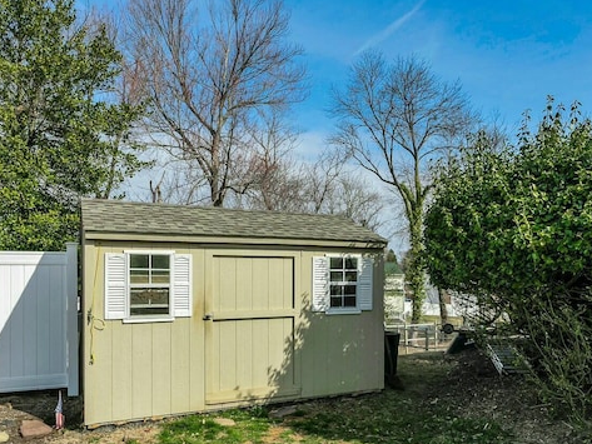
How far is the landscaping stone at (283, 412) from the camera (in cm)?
593.8
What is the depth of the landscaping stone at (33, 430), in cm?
494.9
